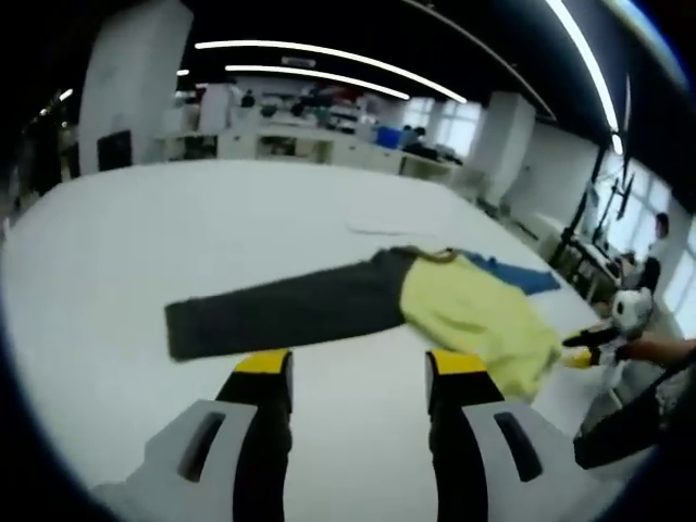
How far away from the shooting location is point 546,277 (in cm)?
54.2

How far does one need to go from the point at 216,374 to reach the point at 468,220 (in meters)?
0.870

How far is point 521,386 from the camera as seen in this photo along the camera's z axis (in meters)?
0.189

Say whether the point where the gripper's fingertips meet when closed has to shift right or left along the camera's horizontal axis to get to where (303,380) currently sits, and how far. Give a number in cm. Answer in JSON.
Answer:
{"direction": "left", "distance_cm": 5.2}

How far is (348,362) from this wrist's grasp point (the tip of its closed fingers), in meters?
0.133

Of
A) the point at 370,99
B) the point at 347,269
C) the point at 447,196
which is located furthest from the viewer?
the point at 370,99

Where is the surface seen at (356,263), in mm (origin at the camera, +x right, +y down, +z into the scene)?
(-3, 14, 399)

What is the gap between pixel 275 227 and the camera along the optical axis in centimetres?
44.2

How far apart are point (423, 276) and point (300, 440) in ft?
1.082

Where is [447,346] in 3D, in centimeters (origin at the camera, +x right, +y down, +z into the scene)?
(12.0, 12.2, 27.6)

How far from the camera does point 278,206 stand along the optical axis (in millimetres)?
527

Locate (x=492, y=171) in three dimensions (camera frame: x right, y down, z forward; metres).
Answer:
(2.508, -1.569, 3.587)

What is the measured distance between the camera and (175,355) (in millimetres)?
175

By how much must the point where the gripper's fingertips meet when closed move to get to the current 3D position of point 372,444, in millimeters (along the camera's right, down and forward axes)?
(16, 126, 38)

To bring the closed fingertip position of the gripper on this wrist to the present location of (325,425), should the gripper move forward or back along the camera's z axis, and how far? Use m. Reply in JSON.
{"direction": "forward", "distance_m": 0.047}

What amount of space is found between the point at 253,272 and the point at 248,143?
1976 millimetres

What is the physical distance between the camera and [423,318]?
0.308 metres

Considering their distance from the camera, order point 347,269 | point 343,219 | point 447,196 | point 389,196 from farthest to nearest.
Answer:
point 447,196 → point 389,196 → point 343,219 → point 347,269

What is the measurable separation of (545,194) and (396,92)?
4.404 meters

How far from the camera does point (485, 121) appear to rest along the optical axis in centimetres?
353.9

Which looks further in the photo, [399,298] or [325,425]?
[399,298]

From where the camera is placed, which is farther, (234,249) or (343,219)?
(343,219)

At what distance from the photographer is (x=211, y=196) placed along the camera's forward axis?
0.506 m

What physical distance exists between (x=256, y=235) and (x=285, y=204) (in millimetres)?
162

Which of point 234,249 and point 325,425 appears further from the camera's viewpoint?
point 234,249

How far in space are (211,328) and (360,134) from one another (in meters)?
3.054

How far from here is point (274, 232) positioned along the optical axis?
42.7 cm
